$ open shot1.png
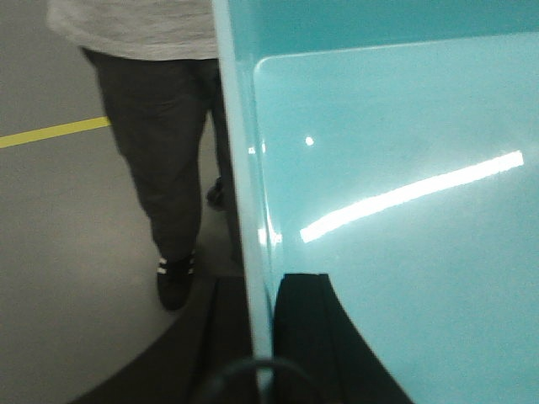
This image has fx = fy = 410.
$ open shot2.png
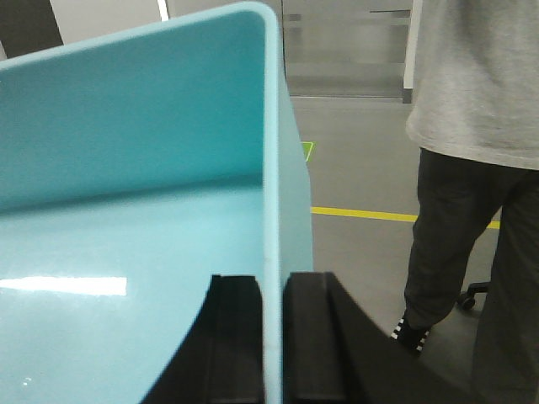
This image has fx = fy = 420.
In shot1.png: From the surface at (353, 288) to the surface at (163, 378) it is 13 cm.
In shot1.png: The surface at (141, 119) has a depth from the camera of 70 cm.
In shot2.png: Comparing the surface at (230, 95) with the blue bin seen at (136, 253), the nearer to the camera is the surface at (230, 95).
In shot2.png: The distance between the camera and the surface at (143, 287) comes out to 23 cm.
